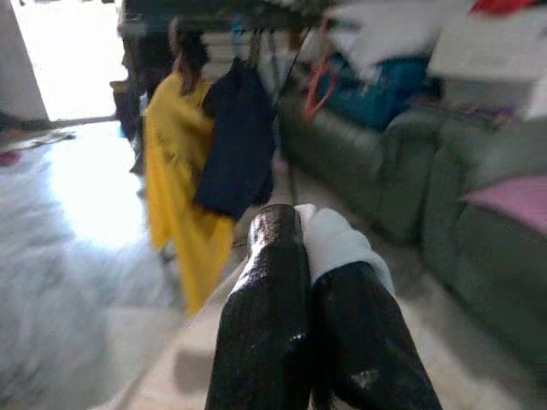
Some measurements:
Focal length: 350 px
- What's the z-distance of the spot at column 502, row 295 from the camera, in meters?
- 0.918 meters
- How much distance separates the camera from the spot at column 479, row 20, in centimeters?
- 109.0 centimeters
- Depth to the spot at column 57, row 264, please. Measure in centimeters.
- 124.7 centimeters
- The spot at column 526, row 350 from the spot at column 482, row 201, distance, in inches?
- 16.2 inches
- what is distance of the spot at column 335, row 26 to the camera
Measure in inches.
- 34.0 inches
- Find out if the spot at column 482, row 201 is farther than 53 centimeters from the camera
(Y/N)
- Y
